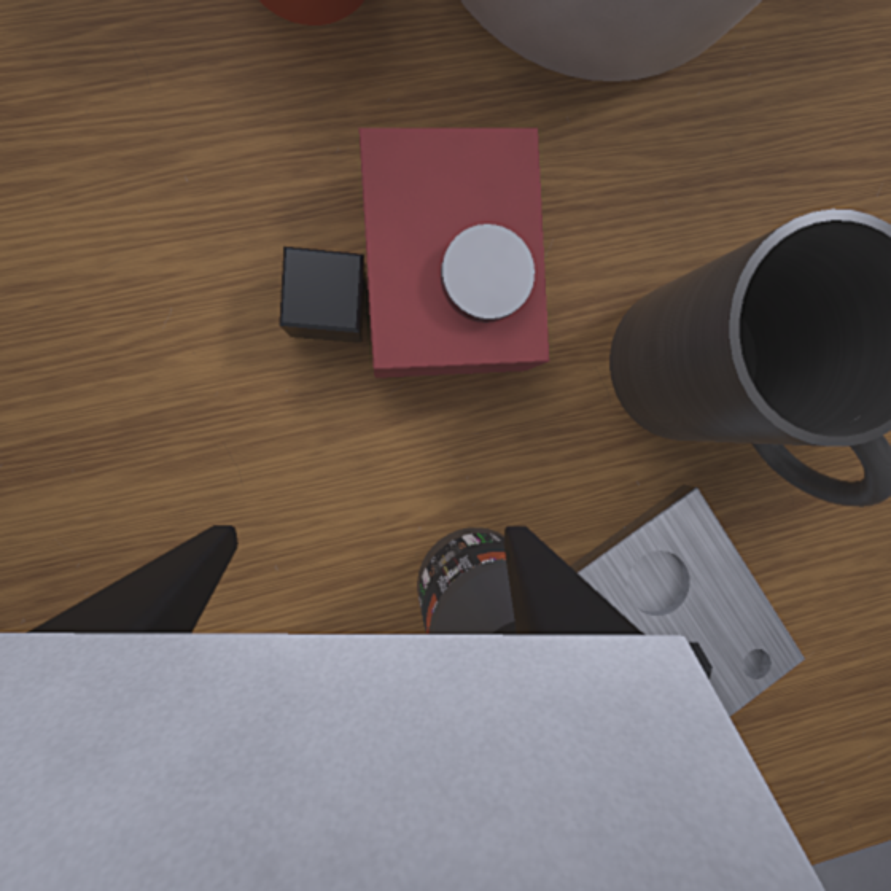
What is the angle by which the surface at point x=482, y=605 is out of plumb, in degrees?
Approx. 31 deg
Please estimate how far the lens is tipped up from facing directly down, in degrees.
Approx. 7 deg
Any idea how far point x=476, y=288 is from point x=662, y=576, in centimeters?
Approx. 15 cm
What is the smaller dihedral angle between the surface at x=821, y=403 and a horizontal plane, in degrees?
Approx. 90 deg
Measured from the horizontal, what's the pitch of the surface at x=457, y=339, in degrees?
Approx. 0 deg
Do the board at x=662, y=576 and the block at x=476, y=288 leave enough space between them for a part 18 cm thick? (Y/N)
N
